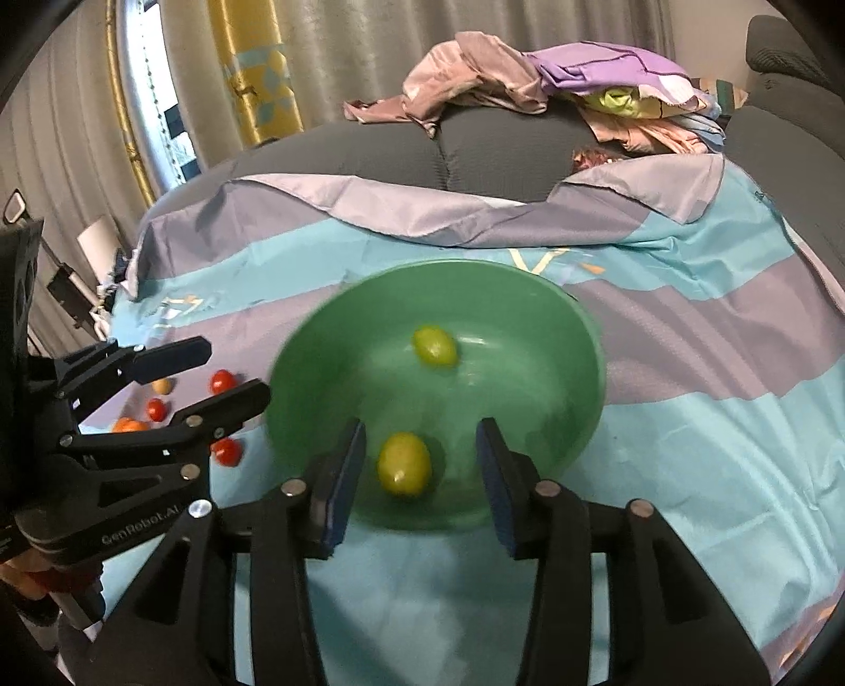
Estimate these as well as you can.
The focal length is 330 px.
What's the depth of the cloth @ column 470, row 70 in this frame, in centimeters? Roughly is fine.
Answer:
Around 38 cm.
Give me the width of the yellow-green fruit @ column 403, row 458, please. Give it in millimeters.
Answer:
I'd estimate 33 mm.
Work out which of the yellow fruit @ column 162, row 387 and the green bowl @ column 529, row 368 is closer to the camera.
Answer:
Closer: the green bowl
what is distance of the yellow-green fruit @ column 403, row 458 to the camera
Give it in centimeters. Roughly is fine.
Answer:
It's about 19 cm away.
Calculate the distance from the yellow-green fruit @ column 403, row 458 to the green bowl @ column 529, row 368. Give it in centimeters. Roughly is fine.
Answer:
Estimated: 12 cm.
